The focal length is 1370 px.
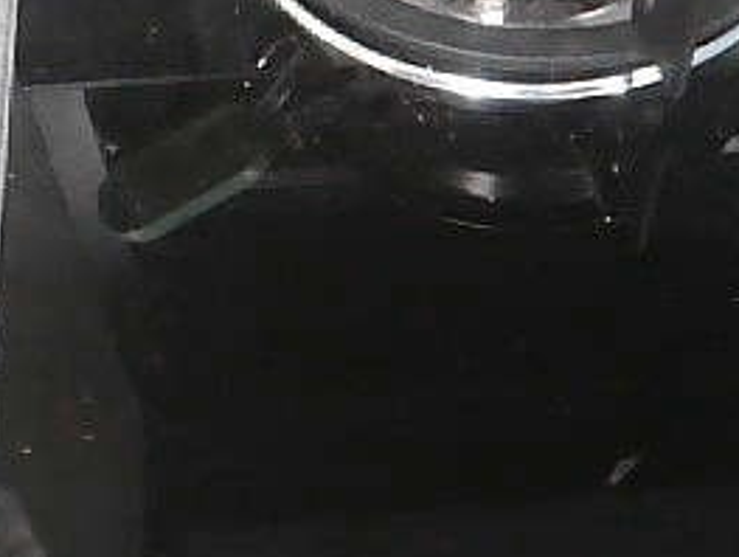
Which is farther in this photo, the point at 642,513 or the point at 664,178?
the point at 664,178

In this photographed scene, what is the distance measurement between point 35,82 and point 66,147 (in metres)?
0.025

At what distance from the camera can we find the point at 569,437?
1.043 ft

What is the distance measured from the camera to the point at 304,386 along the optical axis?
1.076 feet

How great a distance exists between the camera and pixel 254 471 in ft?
1.041

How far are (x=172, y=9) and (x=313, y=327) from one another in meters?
0.113

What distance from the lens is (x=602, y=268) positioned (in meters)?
0.342

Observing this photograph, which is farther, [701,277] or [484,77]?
[484,77]

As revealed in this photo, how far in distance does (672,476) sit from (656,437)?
0.034ft

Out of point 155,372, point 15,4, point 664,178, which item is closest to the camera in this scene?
point 155,372

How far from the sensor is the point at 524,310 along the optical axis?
336mm

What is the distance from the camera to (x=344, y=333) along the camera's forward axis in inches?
13.20

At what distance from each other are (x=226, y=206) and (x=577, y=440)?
0.358 ft

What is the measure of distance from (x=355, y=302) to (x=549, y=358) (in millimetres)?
50

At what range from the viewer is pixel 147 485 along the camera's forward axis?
0.317 m

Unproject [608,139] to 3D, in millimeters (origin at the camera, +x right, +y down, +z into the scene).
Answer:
(63, -37, 363)

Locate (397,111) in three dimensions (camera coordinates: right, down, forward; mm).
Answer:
(8, -45, 370)

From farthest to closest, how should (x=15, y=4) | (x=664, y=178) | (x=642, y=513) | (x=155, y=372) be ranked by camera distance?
(x=15, y=4) > (x=664, y=178) > (x=155, y=372) > (x=642, y=513)

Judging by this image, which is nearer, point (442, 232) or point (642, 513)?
point (642, 513)

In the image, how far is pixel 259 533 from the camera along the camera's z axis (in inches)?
12.18

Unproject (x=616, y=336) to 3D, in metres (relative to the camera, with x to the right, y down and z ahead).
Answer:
(0.060, 0.014, 0.332)

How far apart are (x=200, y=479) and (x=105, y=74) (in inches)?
4.93

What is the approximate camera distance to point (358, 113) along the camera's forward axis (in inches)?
14.58
